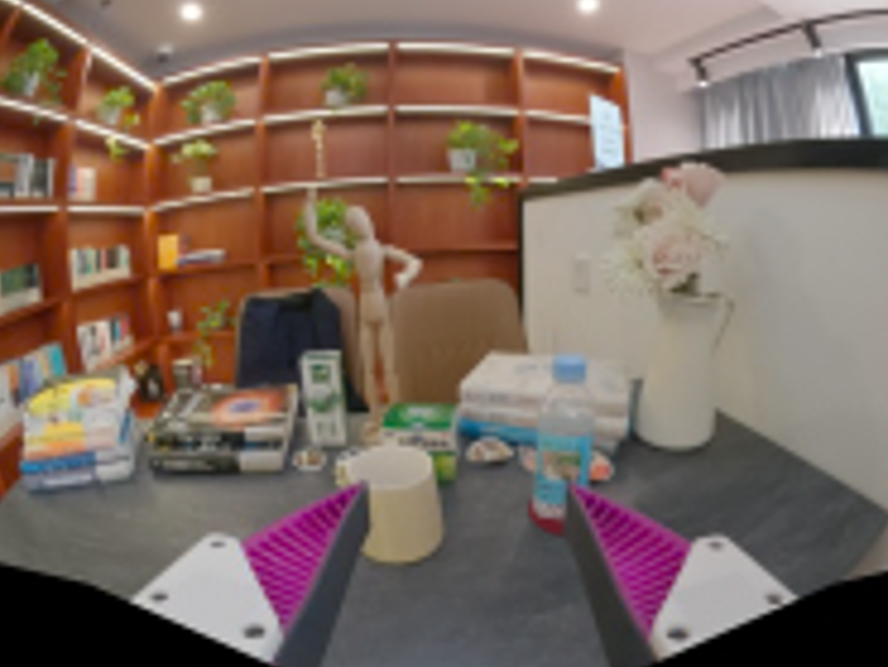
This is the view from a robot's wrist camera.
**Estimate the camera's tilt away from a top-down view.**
roughly 76°

